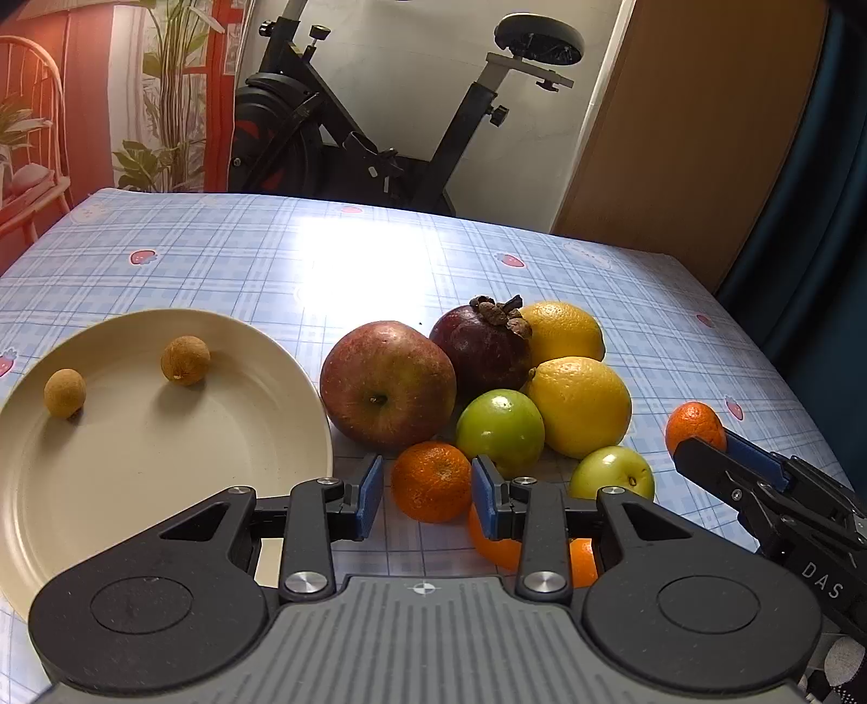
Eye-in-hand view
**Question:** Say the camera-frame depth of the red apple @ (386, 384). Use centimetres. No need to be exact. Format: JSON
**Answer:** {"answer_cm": 18}

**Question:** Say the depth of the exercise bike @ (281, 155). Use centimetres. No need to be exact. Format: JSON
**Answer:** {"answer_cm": 99}

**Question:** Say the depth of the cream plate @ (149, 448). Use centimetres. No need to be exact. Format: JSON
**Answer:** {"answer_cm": 17}

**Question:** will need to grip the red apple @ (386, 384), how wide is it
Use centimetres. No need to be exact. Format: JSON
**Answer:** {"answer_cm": 6}

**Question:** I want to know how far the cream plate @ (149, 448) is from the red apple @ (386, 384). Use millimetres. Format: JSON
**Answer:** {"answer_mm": 128}

